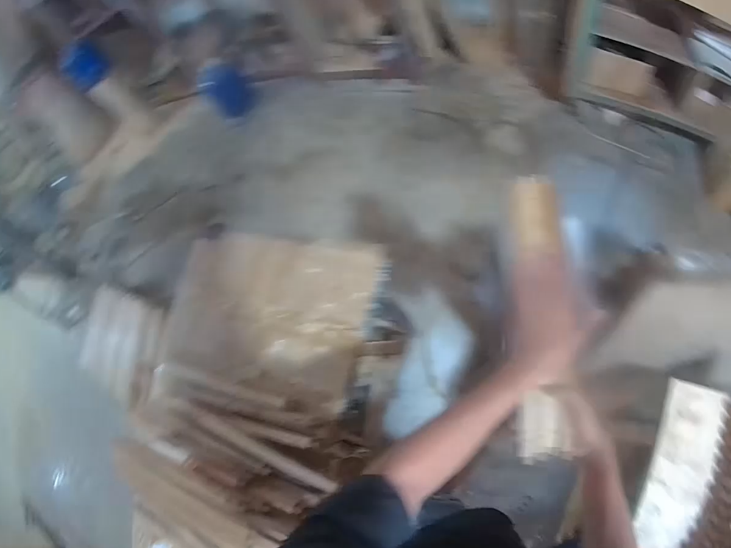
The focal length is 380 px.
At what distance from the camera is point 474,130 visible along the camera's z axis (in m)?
1.688

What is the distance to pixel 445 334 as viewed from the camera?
1.467 meters

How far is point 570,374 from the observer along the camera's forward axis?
0.465 meters

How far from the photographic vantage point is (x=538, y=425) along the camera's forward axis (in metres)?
0.464

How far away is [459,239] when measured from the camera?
1.627m

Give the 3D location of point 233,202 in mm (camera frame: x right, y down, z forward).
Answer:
(-662, -365, 1777)

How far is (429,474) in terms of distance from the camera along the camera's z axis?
37.1 centimetres

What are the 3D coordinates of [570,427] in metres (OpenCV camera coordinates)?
(0.292, 0.218, 0.447)

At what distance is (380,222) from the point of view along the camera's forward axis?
164.5cm

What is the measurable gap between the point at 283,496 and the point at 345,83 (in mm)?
1697

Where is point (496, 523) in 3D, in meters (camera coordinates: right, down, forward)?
(0.218, 0.435, 0.520)

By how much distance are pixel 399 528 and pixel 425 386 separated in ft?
3.648

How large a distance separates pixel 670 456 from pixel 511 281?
1.416 ft

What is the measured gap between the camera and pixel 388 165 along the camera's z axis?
1724mm

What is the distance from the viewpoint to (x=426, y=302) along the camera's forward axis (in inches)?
59.88

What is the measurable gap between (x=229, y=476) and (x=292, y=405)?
209mm
